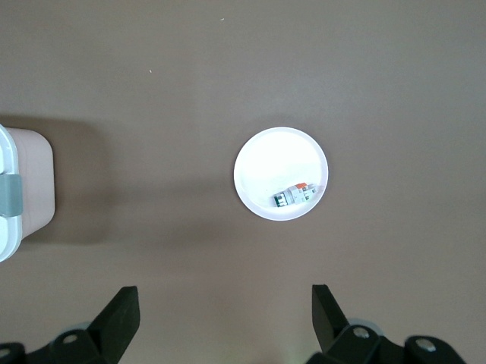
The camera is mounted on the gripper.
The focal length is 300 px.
Let's figure out how wide the white plate is.
18.5cm
how far away is the white plate from the camera in this shot
58.4cm
